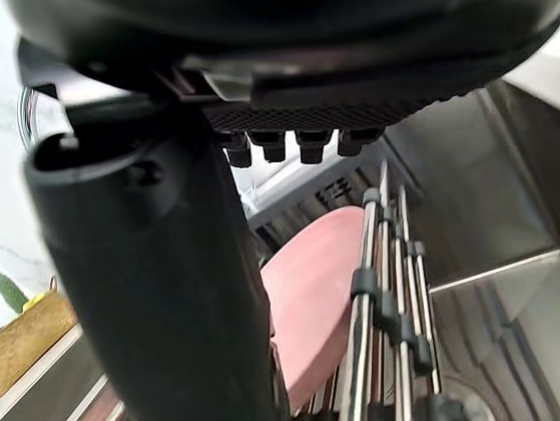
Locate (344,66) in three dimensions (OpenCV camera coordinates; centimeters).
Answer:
(1.0, -2.2, 4.8)

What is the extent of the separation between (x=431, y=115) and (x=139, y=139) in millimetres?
285

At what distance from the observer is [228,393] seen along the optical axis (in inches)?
2.51

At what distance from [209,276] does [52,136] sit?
0.112ft

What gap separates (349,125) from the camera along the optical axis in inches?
3.27

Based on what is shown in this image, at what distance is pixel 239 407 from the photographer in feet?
0.218

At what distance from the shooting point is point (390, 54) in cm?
4.5

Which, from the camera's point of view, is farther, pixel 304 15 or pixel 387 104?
pixel 387 104

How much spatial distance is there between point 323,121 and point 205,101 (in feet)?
0.108

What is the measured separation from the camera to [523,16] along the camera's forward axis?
4.1 cm

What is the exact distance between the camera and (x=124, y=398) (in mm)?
61

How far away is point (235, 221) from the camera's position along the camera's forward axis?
2.51 inches

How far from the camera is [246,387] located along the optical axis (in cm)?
6.7

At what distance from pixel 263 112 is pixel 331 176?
254 mm

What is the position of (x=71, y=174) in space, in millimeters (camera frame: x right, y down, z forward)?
(-29, -5, 44)

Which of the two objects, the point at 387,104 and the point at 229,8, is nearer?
the point at 229,8

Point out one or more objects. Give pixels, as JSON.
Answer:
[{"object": "cup", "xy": [313, 301]}]
